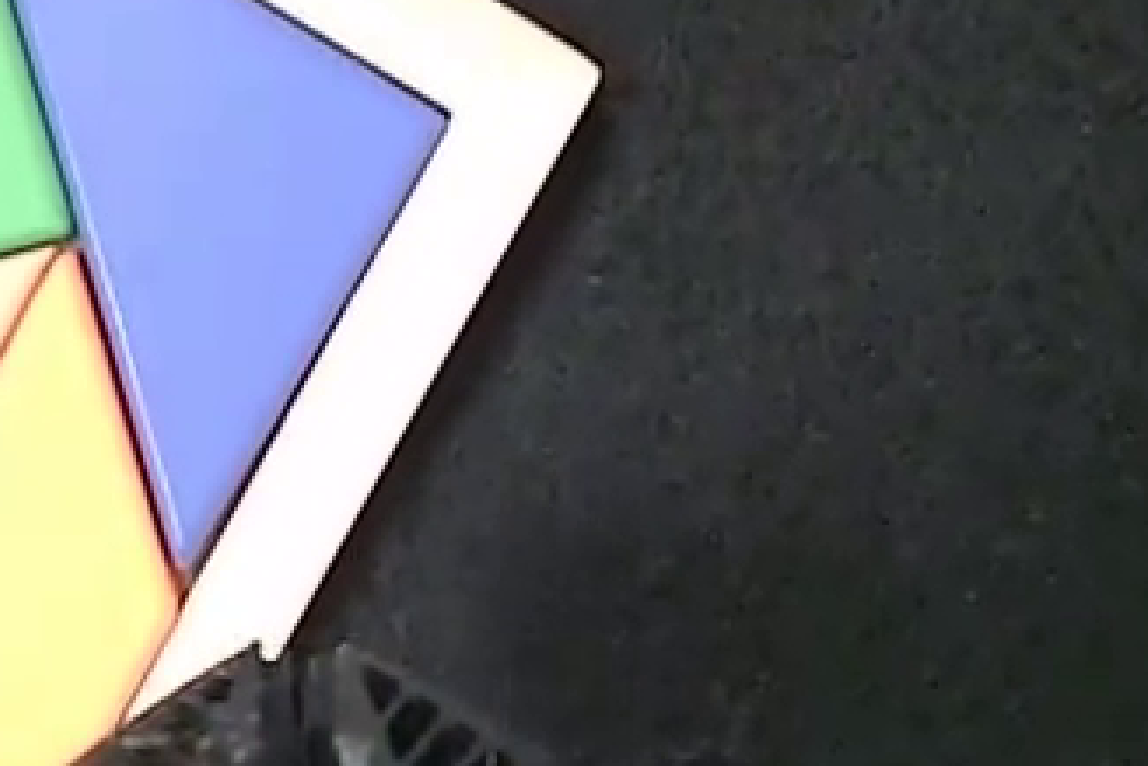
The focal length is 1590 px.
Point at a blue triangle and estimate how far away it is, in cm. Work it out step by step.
Location: (222, 225)
Opposite edges: (75, 211), (439, 109)
Size in the image = sqrt((439 - 75)**2 + (211 - 109)**2) = 378 px
Real size ~ 3.6 cm
Distance = focal length * real size / size in the image = 1590 * 3.6 / 378 = 15.1 cm
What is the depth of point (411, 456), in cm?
15.9
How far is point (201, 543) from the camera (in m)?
0.156
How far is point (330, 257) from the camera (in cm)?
15.4
